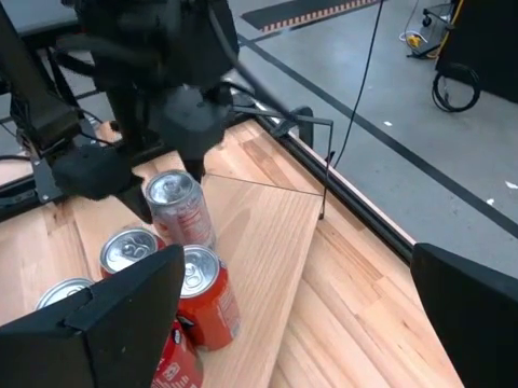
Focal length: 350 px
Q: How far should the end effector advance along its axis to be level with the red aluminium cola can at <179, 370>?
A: Looks like 129 mm.
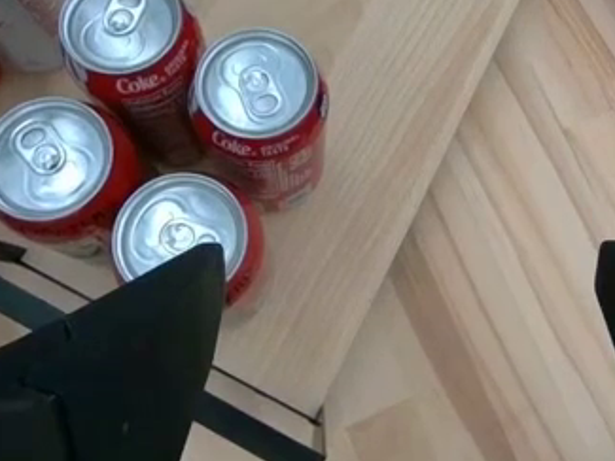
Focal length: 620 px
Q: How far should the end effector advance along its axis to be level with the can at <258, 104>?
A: Looks like 170 mm.
